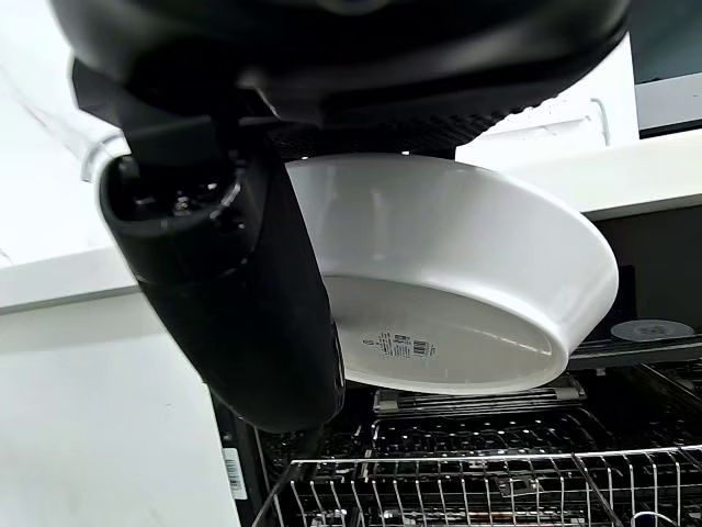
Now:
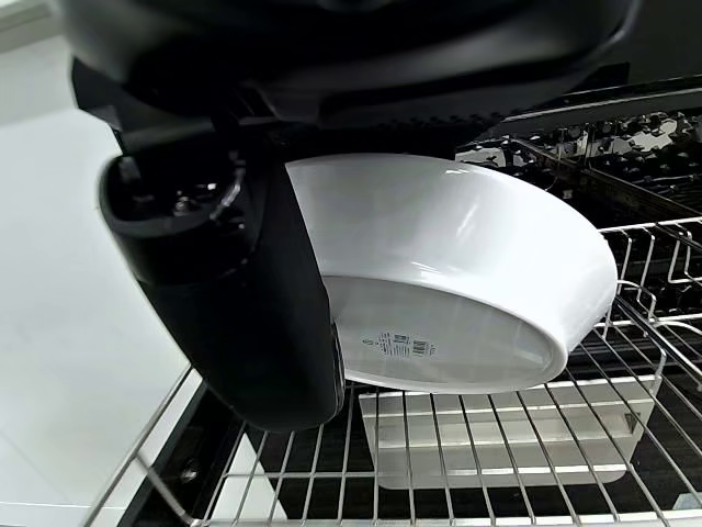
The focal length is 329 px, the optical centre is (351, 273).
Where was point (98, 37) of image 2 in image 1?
on the gripper
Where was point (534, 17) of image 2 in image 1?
on the gripper
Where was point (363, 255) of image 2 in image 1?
moved
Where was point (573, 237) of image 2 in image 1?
moved
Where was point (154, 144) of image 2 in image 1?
on the gripper
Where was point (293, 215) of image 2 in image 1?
on the gripper
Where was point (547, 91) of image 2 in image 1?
on the gripper
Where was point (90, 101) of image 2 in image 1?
on the gripper
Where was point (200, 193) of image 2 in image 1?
on the gripper
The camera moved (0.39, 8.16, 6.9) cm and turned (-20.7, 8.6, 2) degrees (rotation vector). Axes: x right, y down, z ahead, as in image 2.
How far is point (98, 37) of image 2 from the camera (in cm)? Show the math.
Match in image 1: it moves with the camera, so can't triangulate
Depth by eye ≈ 4.0 cm
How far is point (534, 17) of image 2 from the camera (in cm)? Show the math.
Match in image 1: it moves with the camera, so can't triangulate
Depth by eye ≈ 3.9 cm
